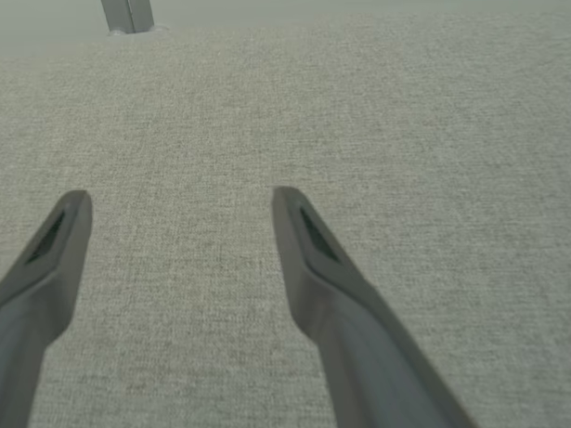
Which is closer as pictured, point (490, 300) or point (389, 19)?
point (490, 300)

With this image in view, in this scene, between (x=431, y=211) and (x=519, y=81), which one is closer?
(x=431, y=211)

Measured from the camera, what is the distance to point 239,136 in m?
0.23

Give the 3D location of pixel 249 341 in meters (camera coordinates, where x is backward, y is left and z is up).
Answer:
(-0.161, 0.013, -0.043)

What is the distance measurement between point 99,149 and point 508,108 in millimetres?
203

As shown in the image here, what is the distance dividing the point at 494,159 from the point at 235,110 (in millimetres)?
121

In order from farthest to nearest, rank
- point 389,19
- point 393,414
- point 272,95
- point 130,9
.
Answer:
1. point 130,9
2. point 389,19
3. point 272,95
4. point 393,414

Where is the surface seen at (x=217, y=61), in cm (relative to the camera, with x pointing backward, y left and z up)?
(-29.1, 4.3, 10.0)

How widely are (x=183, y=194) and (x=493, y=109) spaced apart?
0.15 m

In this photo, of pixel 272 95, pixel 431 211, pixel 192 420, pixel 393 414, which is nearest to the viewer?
pixel 393 414

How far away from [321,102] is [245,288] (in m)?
0.12

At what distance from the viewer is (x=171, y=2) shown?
61.3 cm

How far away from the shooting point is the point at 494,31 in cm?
31.1

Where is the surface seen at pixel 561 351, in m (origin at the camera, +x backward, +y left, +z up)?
(-0.166, -0.081, -0.041)

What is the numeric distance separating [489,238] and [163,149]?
0.470 feet

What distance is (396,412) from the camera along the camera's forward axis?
0.07m

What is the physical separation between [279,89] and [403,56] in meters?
0.08

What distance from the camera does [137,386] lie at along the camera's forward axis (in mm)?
148

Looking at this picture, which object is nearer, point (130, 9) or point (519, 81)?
point (519, 81)

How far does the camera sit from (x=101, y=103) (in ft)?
0.84

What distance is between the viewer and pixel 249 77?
274 millimetres

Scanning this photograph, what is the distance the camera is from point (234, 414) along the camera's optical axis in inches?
5.74

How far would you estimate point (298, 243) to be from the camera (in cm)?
9.3
